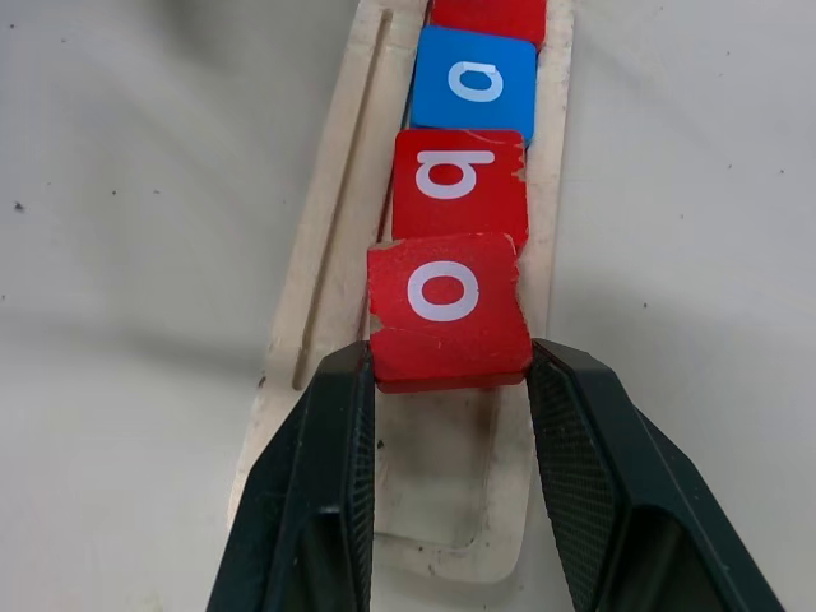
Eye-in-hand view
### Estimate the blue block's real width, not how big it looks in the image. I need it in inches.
Looks like 1.2 inches.

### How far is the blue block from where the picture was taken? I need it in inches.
Approximately 5.2 inches.

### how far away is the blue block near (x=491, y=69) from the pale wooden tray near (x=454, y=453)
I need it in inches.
Best guess: 3.9 inches.

